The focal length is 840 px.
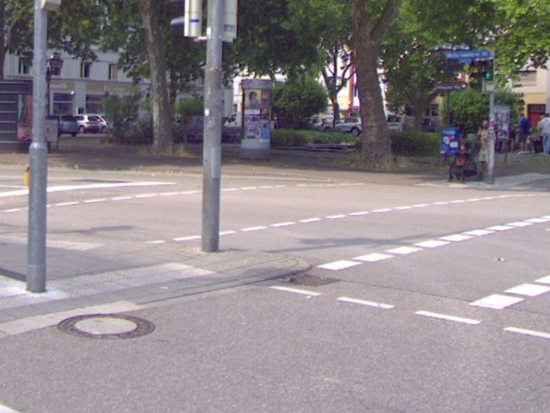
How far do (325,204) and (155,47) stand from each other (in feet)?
57.0

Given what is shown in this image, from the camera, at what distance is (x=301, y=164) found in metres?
27.6

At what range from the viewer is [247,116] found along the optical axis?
2976 cm

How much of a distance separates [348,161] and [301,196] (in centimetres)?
1296

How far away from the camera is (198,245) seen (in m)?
9.64

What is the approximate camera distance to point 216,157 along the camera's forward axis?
96.4ft

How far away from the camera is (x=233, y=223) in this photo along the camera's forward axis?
479 inches

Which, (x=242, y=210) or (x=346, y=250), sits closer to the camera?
(x=346, y=250)

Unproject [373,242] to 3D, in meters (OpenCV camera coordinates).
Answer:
(1.13, 0.40, 10.74)

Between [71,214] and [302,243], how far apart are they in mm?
3935

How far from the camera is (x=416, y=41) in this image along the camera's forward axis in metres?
70.7

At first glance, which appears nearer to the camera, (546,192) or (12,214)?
(12,214)

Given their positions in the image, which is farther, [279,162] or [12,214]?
[279,162]

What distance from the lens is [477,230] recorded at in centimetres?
1195

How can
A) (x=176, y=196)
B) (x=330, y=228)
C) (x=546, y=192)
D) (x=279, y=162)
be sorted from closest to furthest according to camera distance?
(x=330, y=228) < (x=176, y=196) < (x=546, y=192) < (x=279, y=162)

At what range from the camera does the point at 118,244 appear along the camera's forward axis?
9798 millimetres

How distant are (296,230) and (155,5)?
69.0 feet

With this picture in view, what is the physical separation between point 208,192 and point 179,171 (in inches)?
335

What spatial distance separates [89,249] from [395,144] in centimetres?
2523

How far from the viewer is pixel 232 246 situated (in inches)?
383

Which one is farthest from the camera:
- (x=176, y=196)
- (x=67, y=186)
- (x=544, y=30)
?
(x=544, y=30)

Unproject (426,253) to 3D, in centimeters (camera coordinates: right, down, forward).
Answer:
(161, 48, 997)

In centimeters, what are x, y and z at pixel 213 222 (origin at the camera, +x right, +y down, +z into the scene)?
(-90, 22, 1220)
